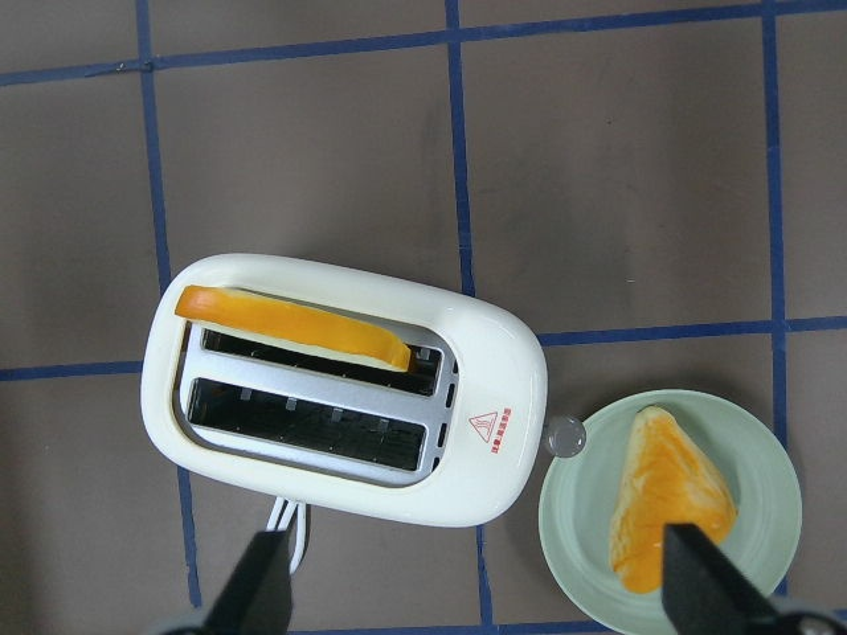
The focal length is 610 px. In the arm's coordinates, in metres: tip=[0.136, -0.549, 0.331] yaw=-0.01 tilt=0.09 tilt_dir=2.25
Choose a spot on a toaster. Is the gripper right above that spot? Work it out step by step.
Toaster: pixel (430, 443)
Going straight down, the gripper lands at: (468, 418)
Gap right in the picture ≈ -0.021 m
Gap up in the picture ≈ -0.014 m
Picture right, in the arm's axes = (cos(yaw), sin(yaw)) = (cos(-0.01), sin(-0.01)) = (1.000, -0.010)
Picture up, in the arm's axes = (-sin(yaw), cos(yaw)) = (0.010, 1.000)
Move = gap right × picture right + gap up × picture up = -0.021 × (1.000, -0.010) + (-0.014) × (0.010, 1.000) = (-0.021, -0.014) m
Goal = tip + move = (0.136, -0.549) + (-0.021, -0.014) = (0.115, -0.563) m
Distance to move = √((-0.021)² + (-0.014)²) = 0.025 m
Lined up (within 0.02 m)? 0.025 ≥ 0.02, so no
